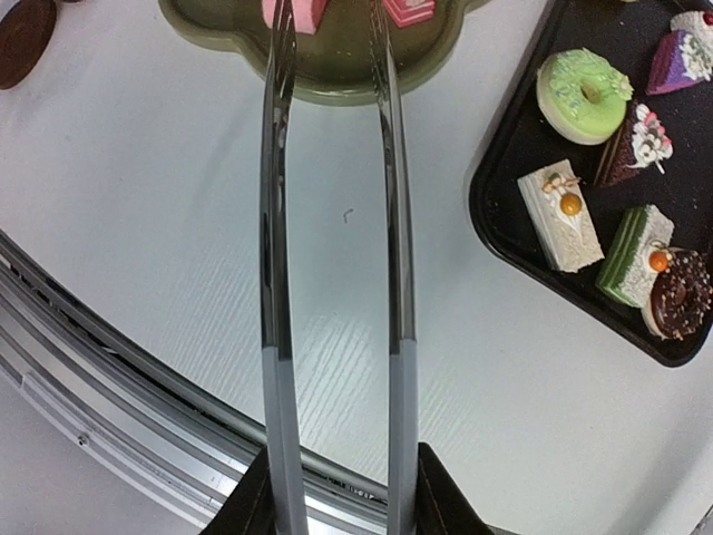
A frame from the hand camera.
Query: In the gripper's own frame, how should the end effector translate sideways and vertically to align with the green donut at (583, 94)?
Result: 15.9 cm to the right, then 10.1 cm up
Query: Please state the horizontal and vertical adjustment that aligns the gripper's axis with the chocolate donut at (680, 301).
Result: 24.5 cm to the right, then 2.6 cm down
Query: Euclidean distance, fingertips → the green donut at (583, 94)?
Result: 25.5 cm
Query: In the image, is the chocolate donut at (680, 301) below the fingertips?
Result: no
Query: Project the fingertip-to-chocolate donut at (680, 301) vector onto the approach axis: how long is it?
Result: 11.2 cm
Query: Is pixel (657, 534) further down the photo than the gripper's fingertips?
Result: yes
